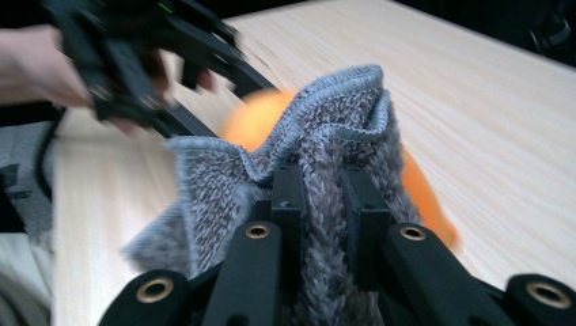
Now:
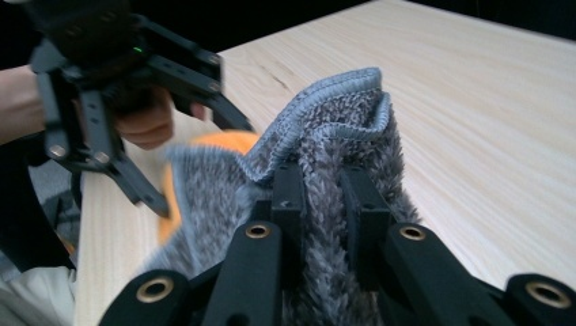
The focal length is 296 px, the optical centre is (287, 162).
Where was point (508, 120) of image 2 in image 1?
[467, 112]
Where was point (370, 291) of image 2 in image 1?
on the gripper
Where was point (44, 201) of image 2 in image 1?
out of view
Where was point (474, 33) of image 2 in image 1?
[443, 35]
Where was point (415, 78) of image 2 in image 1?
[389, 69]
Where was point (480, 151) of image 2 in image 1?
[442, 136]
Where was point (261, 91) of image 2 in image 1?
hidden
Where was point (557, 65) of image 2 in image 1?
[508, 71]
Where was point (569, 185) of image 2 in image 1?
[511, 168]
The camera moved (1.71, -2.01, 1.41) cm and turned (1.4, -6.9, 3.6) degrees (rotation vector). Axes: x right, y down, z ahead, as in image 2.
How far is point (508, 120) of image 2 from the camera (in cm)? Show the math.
Same point in image 1: (467, 112)
Lens distortion: small
Without the rotation = (467, 112) rotated by (-1.4, 6.9, -3.6) degrees = (515, 102)
Disparity in y = 102 - 120 = -18 px
Pixels from centre = 102 - 162 = -60 px
Depth = (focal length × move down - pixels from centre × move ahead) / disparity = (296 × (-2.01) - (-60) × 1.41) / (-18) = (-594.96 - (-84.6)) / (-18) = -510.36 / (-18) = 28.4 cm
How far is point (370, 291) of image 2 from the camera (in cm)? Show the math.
Same point in image 1: it moves with the camera, so can't triangulate
Estimated depth ≈ 7.6 cm
